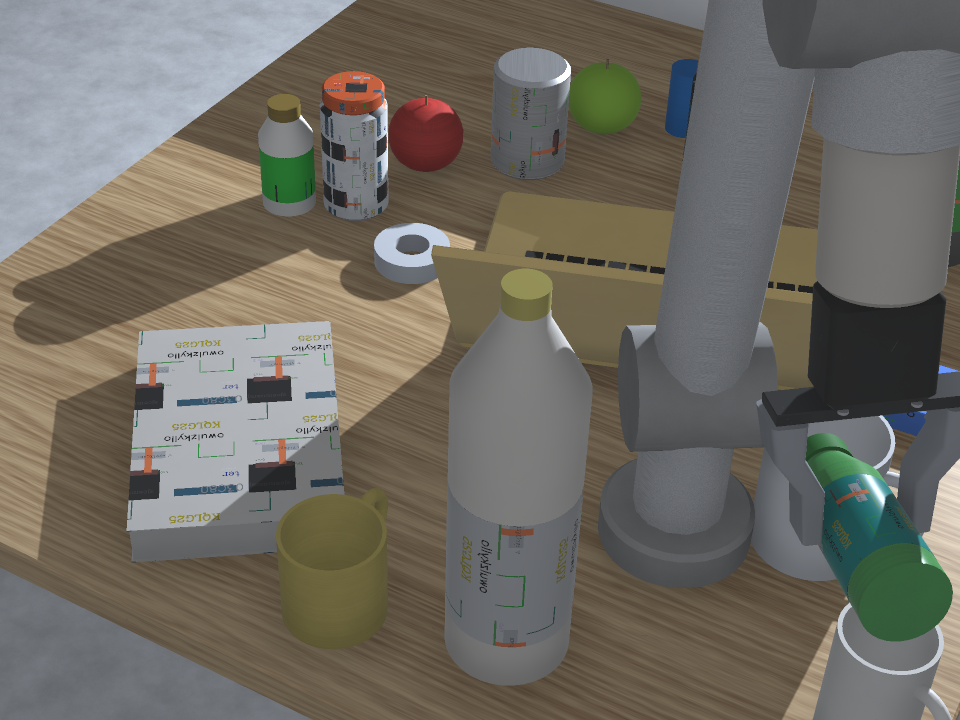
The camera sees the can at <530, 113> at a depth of 1534 mm.
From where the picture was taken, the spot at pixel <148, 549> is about 1177 mm away.
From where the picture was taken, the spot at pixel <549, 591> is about 1053 mm away.
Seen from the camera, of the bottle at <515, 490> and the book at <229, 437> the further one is the book.
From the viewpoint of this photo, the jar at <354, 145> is 1464 mm away.
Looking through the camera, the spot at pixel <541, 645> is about 1085 mm away.
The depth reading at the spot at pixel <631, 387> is 1106 mm.
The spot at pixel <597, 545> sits 1207 mm from the camera.
